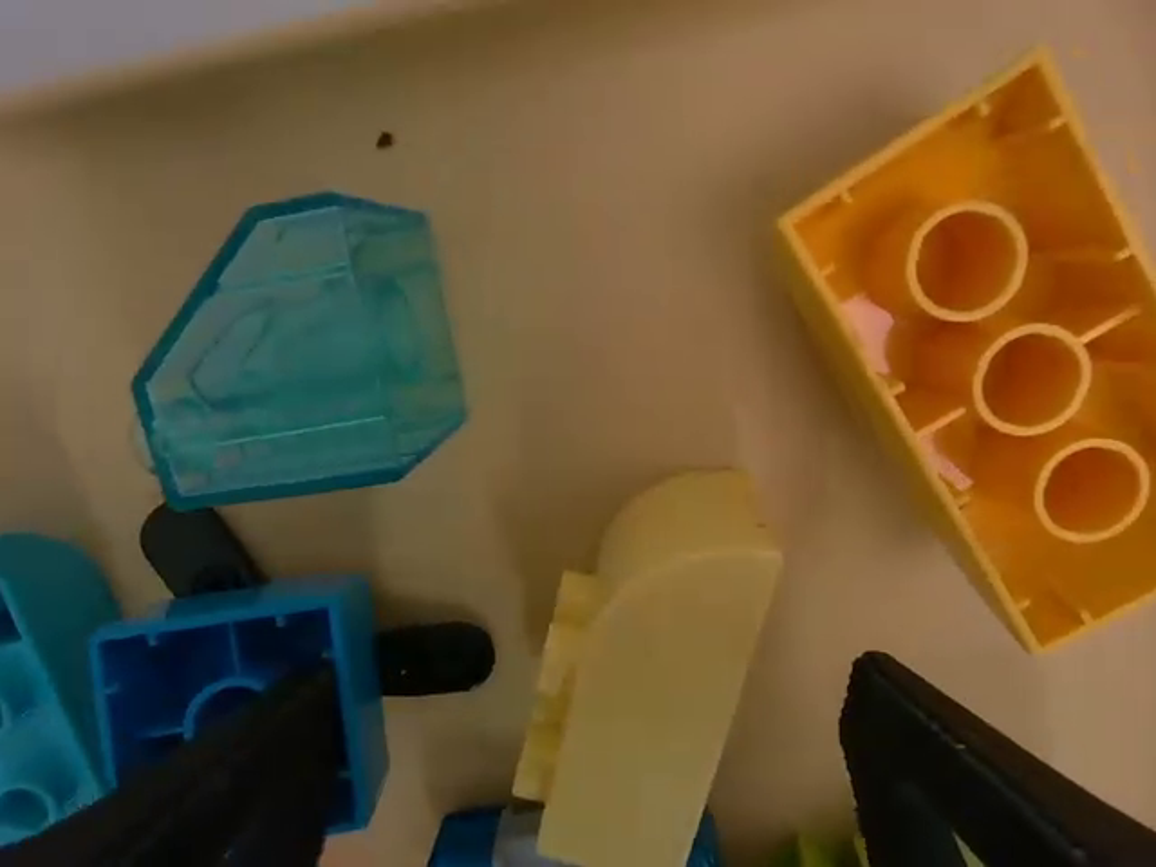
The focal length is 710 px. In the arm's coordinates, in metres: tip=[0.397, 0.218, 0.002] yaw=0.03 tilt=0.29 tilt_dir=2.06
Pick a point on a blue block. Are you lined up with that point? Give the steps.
Blue block: at (183, 667)
Going straight down, the gripper lands at: (597, 696)
Gap right in the picture ≈ -0.064 m
Gap up in the picture ≈ -0.002 m
Picture right, in the arm's axes = (cos(yaw), sin(yaw)) = (cos(0.03), sin(0.03)) = (1.000, 0.030)
Picture up, in the arm's axes = (-sin(yaw), cos(yaw)) = (-0.030, 1.000)
Move = gap right · picture right + gap up · picture up = -0.064 · (1.000, 0.030) + (-0.002) · (-0.030, 1.000) = (-0.064, -0.004) m
Target = tip + move = (0.397, 0.218) + (-0.064, -0.004) = (0.333, 0.214) m
Distance to move = √((-0.064)² + (-0.004)²) = 0.064 m
Lined up (within 0.02 m)? 0.064 ≥ 0.02, so no
